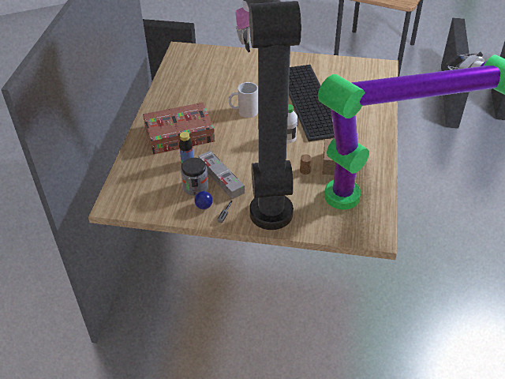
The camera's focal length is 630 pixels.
Checking the ball at (203,200) against the keyboard at (309,104), the one with less depth is the ball.
Checking the mug at (246,99) against the spot at (434,83), the one with less depth is the spot at (434,83).
Checking the spot at (235,249) against the spot at (245,174), the one with less depth is the spot at (245,174).
In the depth comparison of the spot at (227,69) and the spot at (90,54), the closer one is the spot at (90,54).
The z-distance from the camera to the cylinder at (305,164) is 6.7 feet.
Going straight from the keyboard at (309,104) to the mug at (246,99) covers 0.8 feet.
From the lens, the spot at (222,219) is about 6.2 feet away.
